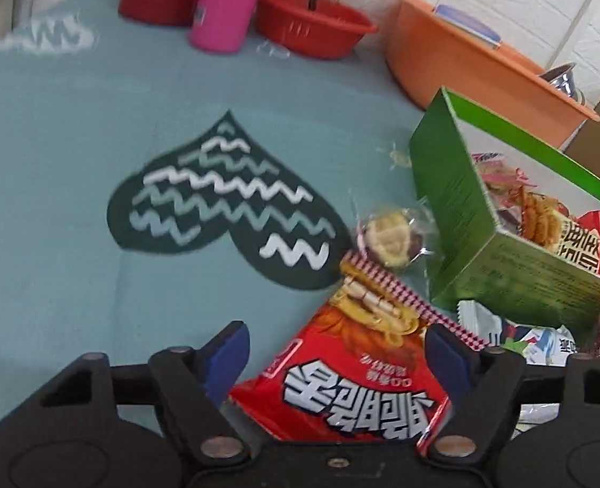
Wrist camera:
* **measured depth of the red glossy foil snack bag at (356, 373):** 0.16 metres
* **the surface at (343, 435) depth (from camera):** 0.14 metres
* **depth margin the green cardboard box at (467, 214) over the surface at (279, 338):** 0.04 metres
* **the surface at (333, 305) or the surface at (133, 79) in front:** The surface at (333, 305)
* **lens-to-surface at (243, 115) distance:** 0.31 metres
